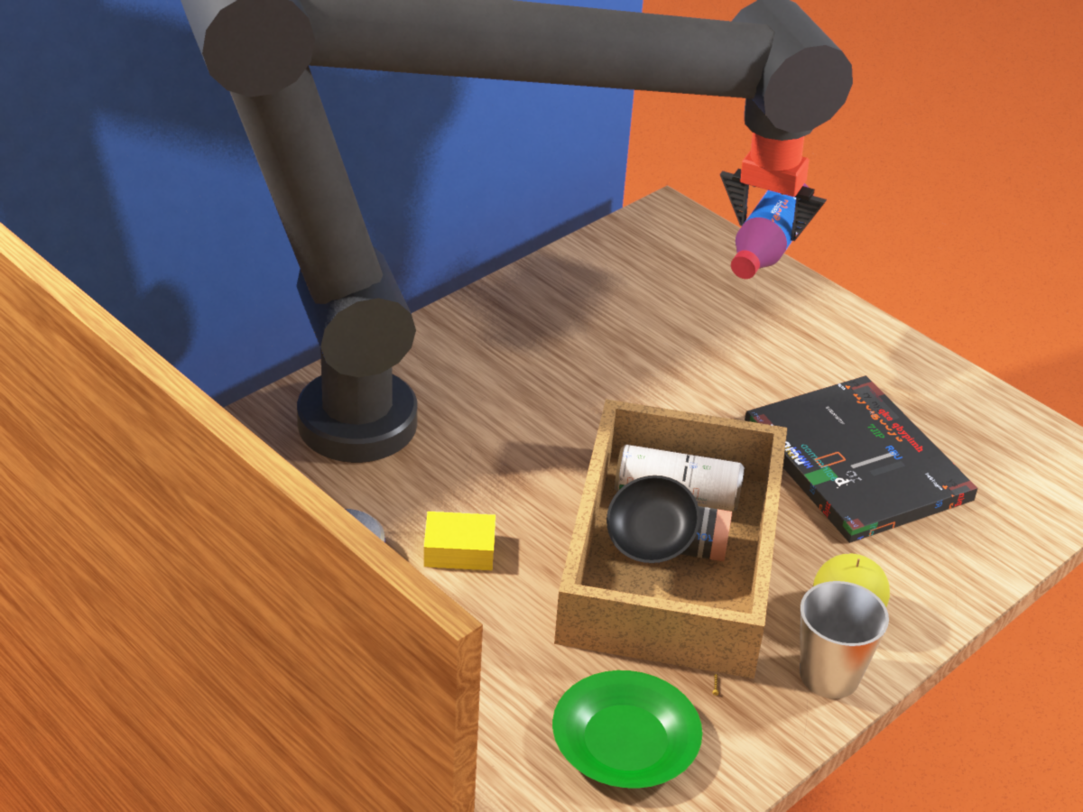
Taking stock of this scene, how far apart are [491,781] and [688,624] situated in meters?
0.245

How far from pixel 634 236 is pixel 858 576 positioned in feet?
2.336

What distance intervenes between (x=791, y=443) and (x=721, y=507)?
0.142 meters

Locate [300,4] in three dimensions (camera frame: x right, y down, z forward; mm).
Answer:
(-219, -363, 1569)

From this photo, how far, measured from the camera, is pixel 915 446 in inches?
76.95

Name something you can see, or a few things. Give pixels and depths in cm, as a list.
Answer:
- bowl (652,519): 179.0 cm
- plate (627,729): 164.0 cm

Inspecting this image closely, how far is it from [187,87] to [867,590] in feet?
2.851

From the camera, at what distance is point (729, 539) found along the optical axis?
184.8 centimetres

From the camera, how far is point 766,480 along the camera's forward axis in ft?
6.141

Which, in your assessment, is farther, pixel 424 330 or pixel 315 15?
pixel 424 330

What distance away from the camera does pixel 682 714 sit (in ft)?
5.395

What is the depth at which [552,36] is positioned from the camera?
5.536 feet

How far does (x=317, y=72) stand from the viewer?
193.7cm

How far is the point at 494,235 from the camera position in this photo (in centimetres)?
231.4

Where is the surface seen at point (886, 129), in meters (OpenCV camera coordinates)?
(0.770, -0.617, 3.864)

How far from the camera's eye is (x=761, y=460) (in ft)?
6.237

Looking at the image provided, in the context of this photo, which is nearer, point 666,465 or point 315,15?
point 315,15
